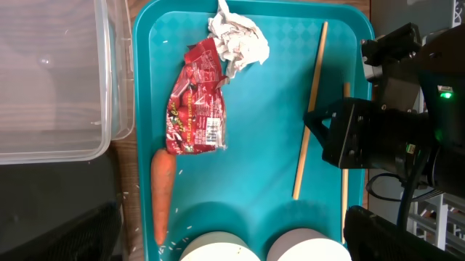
The lateral move that lines the hand up with the chopstick @ 314,93 is 10.9 cm to the right.
To center on the snack wrapper @ 196,112, the arm must translate left.
For the fingers to line up with the carrot @ 163,160, the hand should shift 8.1 cm to the left.
The tray @ 235,182 sits 22.9 cm from the gripper's fingertips.
In the pointing direction, the distance still to close between the jaws and the snack wrapper @ 196,112 is 19.1 cm.
